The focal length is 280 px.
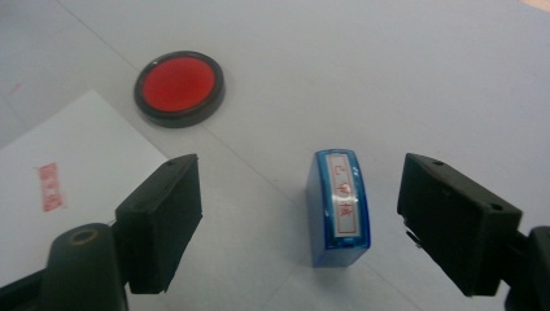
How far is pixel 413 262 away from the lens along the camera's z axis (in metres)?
0.162

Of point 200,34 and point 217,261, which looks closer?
point 217,261

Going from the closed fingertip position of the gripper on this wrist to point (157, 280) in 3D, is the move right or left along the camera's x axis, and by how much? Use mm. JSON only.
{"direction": "left", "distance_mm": 37}

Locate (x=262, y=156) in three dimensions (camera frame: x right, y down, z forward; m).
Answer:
(-0.008, 0.001, 0.198)

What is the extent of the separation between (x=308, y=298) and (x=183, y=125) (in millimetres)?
142

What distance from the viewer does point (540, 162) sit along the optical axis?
191 millimetres

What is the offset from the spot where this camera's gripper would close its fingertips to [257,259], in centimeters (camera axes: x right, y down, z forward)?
(-1.9, 5.5, 5.3)

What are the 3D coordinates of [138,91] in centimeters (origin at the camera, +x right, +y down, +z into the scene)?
(-10.3, -4.8, 21.3)

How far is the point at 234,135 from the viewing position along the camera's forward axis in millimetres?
206

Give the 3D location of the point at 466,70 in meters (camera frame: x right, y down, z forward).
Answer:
(0.159, -0.070, 0.231)

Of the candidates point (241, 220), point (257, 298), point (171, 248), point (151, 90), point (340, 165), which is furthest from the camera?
point (151, 90)

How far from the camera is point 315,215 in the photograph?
14.4 cm

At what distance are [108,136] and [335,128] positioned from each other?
6.64 inches

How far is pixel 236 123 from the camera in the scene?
211 millimetres

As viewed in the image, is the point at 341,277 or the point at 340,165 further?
the point at 341,277

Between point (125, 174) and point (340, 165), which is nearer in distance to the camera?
point (340, 165)

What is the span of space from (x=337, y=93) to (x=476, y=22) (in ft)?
0.527

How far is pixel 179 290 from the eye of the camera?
158 millimetres

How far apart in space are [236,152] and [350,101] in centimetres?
9.6

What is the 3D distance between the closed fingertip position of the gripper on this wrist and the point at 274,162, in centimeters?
8.3

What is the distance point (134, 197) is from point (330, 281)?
126 mm

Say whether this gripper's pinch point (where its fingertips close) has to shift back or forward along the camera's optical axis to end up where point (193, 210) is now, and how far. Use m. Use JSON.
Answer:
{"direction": "back", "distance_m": 0.021}

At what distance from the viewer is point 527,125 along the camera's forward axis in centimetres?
20.5

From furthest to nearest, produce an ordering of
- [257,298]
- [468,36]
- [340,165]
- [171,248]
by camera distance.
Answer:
1. [468,36]
2. [257,298]
3. [340,165]
4. [171,248]

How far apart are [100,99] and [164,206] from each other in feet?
0.665

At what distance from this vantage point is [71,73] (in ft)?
0.791

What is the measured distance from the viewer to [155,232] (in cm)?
6.5
